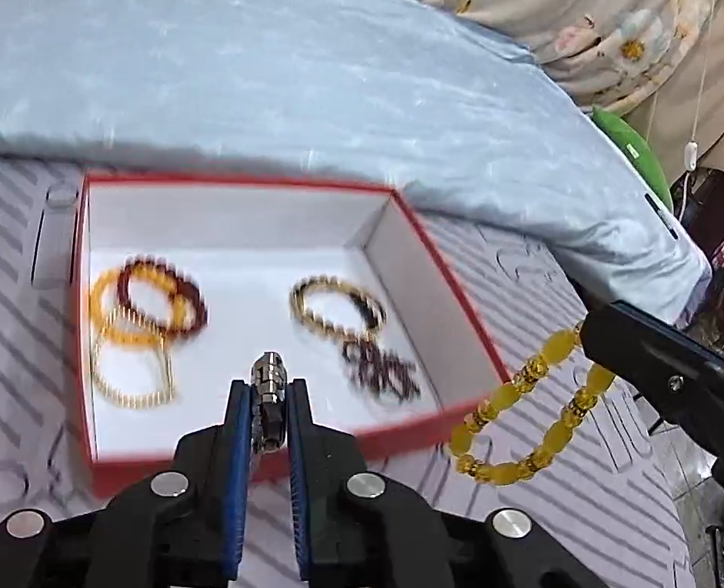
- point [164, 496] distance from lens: 0.072 m
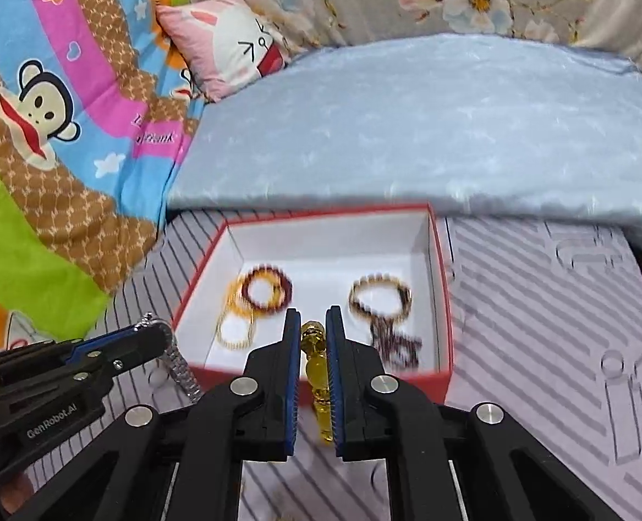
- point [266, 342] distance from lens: 0.324 m
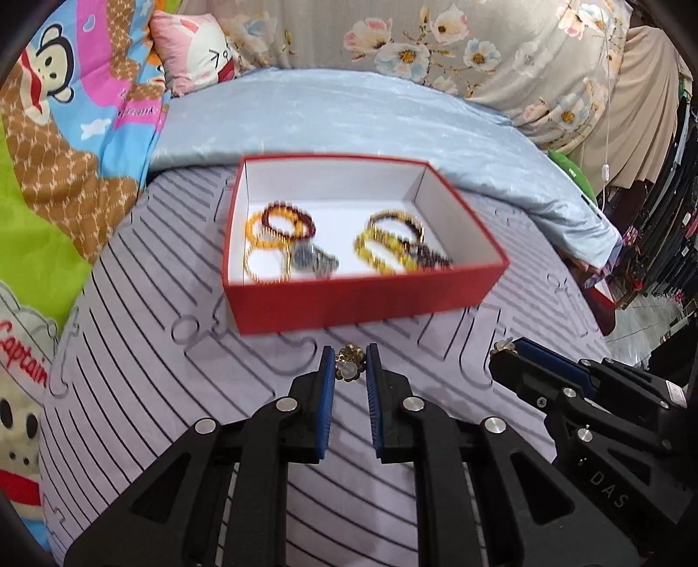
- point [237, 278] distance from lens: 0.194 m
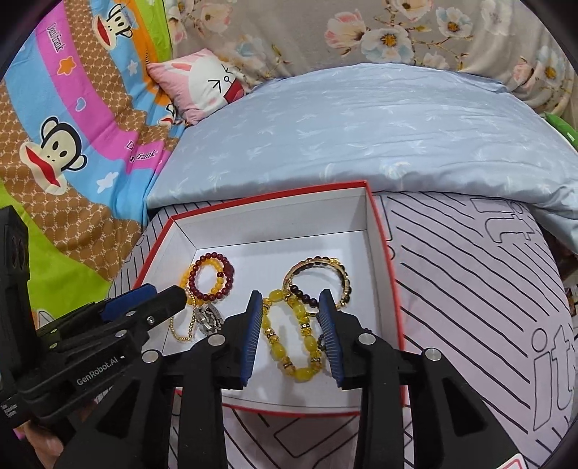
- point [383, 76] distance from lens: 0.588 m
